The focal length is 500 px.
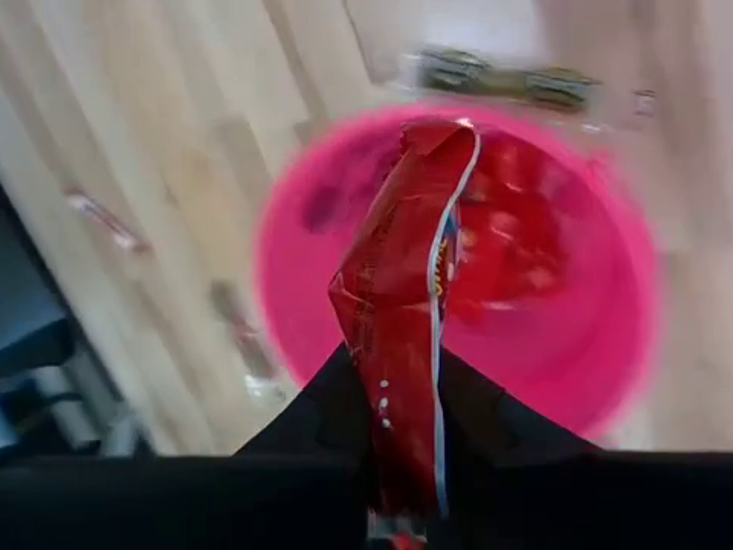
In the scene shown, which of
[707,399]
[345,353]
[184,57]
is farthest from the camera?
[184,57]

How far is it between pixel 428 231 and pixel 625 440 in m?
0.280

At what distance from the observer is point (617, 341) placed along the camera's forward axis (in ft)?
0.572

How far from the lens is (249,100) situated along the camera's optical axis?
1.003 feet

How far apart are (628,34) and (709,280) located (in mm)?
125

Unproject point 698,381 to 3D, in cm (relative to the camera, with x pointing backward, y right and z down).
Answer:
(-27.1, 17.8, 5.7)

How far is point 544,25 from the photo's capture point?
0.764 ft

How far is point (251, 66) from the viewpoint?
0.296 m

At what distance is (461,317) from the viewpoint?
0.833 feet

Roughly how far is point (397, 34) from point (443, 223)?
20.8 centimetres

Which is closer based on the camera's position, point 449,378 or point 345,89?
point 449,378

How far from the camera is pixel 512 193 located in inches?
8.15

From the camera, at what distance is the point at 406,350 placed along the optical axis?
0.078 metres

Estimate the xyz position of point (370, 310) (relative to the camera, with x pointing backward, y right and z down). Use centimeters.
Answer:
(-8.1, 0.1, 0.6)

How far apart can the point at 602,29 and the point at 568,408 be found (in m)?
0.167

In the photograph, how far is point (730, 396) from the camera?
268 mm

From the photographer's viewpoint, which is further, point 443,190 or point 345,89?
point 345,89
